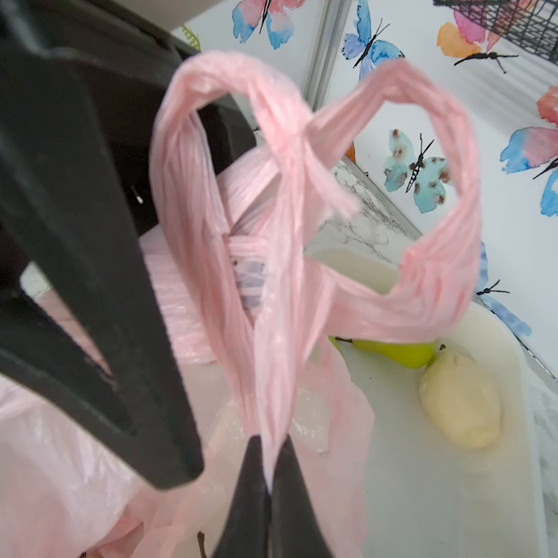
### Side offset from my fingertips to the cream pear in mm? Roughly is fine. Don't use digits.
one hundred eighty millimetres right

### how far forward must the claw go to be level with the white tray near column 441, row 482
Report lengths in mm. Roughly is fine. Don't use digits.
one hundred twenty-eight millimetres

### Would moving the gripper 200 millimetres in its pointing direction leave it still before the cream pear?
no

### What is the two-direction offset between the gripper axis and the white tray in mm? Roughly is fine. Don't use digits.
one hundred seventy-four millimetres right, then two hundred fifteen millimetres down

